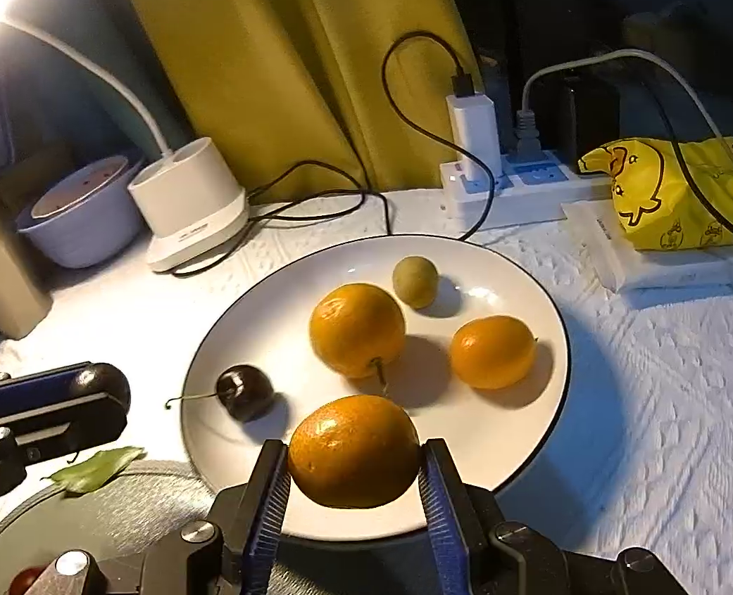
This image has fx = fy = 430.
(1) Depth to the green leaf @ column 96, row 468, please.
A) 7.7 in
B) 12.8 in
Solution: A)
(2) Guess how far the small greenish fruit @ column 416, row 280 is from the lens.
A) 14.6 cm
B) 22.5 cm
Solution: B)
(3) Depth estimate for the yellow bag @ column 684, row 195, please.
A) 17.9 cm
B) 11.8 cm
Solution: A)
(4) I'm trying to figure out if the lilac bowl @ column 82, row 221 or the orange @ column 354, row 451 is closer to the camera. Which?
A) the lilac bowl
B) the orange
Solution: B)
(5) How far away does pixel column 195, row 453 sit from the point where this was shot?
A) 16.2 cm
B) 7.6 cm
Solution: A)
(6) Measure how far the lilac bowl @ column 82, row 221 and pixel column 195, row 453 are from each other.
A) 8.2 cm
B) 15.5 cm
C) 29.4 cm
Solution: C)
